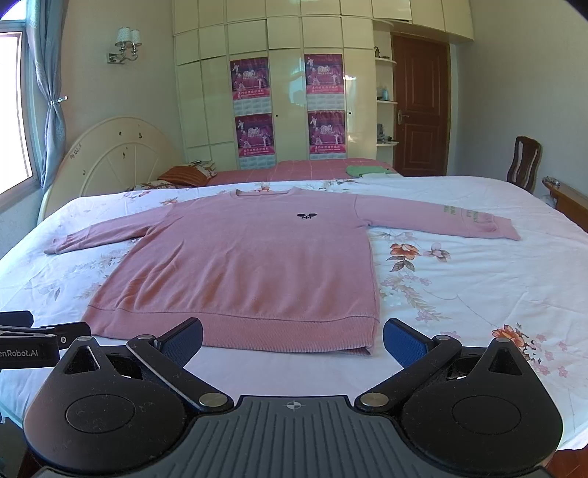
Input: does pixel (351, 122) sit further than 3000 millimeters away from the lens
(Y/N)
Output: N
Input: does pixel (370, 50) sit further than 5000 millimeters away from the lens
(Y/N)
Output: N
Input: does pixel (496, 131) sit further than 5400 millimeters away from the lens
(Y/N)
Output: N
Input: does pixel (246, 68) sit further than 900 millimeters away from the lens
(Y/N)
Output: Y
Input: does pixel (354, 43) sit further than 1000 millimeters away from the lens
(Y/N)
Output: Y
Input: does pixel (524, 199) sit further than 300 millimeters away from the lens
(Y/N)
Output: Y
